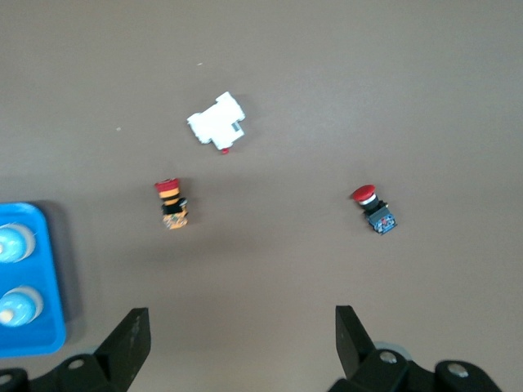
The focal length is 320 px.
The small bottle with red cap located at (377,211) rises 3cm from the table.
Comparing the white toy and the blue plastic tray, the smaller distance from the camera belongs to the white toy.
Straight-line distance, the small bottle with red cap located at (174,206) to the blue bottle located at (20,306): 30cm.
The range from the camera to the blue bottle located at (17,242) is 50cm.
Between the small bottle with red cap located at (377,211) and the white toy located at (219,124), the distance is 28cm.
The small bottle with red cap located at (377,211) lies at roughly 50cm from the camera.
